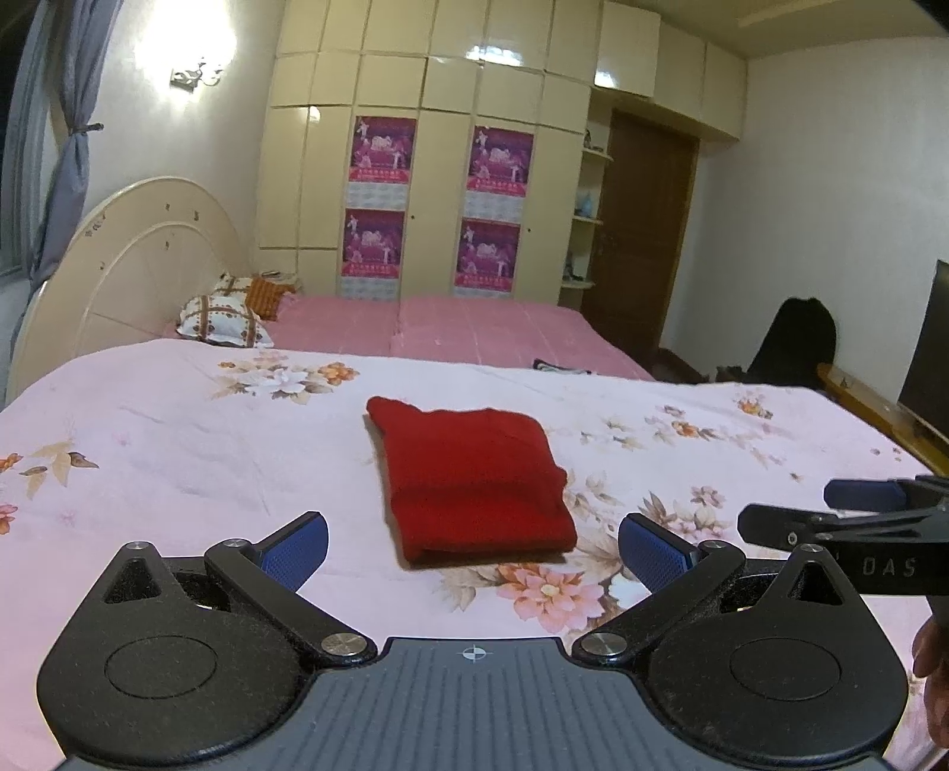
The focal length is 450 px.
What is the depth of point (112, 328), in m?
1.139
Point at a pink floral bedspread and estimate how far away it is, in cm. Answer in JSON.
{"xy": [176, 445], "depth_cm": 49.6}
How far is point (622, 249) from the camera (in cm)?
347.4
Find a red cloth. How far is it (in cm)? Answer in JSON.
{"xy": [475, 483], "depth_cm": 45.5}
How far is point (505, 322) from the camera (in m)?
2.060
